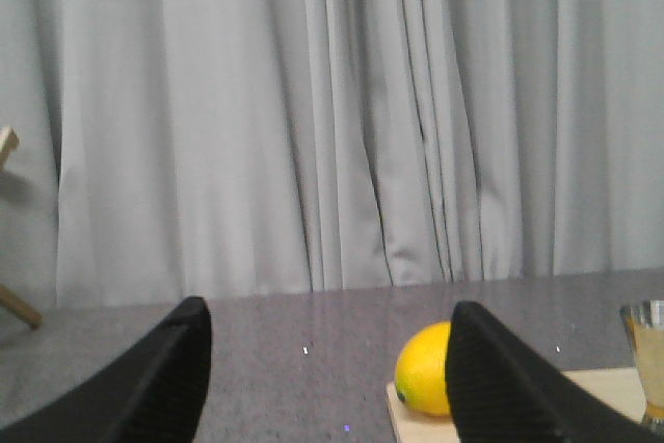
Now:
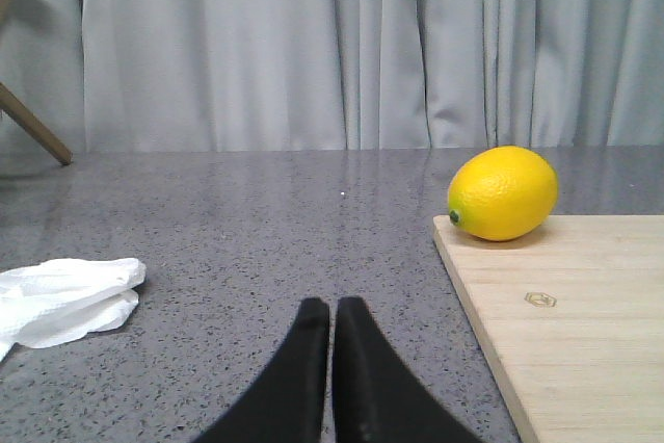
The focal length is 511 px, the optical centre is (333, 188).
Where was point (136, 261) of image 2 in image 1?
out of view
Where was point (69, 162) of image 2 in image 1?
[38, 325]
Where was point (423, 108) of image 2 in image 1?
[381, 249]
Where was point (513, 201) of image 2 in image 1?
hidden
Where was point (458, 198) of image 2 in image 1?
[404, 379]
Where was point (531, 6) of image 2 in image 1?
[468, 157]
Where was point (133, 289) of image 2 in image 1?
out of view
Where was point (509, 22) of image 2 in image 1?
[450, 172]
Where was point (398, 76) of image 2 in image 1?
[355, 222]
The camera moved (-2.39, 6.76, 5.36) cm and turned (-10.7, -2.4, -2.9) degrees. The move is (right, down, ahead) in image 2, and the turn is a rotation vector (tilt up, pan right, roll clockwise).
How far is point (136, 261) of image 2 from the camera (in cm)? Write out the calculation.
Match in image 1: out of view, so can't triangulate
Depth by eye: about 35.9 cm
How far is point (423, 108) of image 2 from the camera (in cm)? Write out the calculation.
Match in image 1: (381, 249)
Lens distortion: small
Corrected for the turn = (381, 249) rotated by (10.7, 2.4, 2.9) degrees = (402, 156)
Parallax in y = 156 - 108 = 48 px
Pixels from centre = 156 - 188 = -32 px
Depth = (focal length * move down - pixels from centre * move ahead) / parallax = (511 * 6.76 - (-32) * 5.36) / 48 = (3454.36 - (-171.52)) / 48 = 3625.88 / 48 = 75.5 cm
